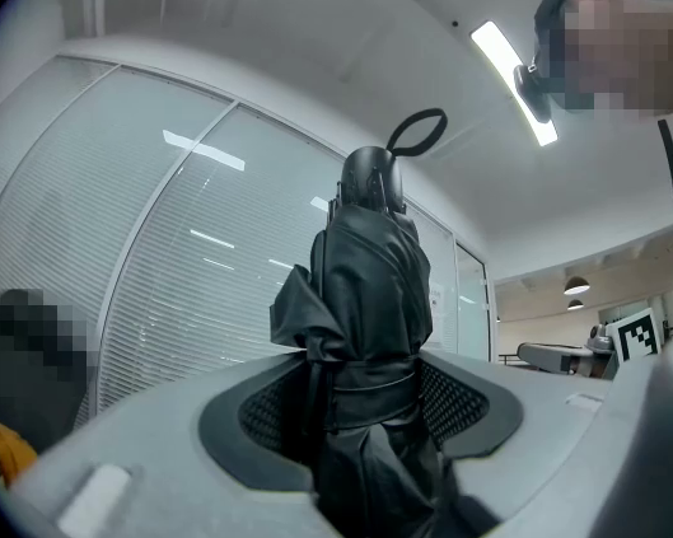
the umbrella depth value	0.08 meters
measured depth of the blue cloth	Not in view
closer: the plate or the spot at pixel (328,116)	Not visible
